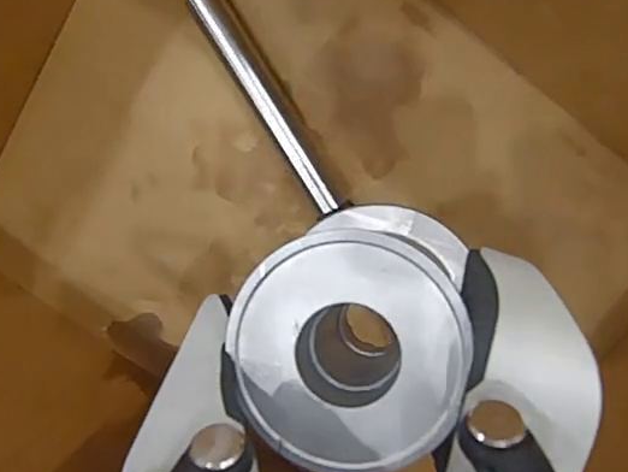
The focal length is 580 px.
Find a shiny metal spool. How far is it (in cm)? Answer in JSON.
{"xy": [343, 405], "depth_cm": 11.1}
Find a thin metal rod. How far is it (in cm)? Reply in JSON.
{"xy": [209, 7], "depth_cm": 23.2}
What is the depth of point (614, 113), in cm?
20.3
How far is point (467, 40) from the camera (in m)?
0.240
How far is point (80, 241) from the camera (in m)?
0.280
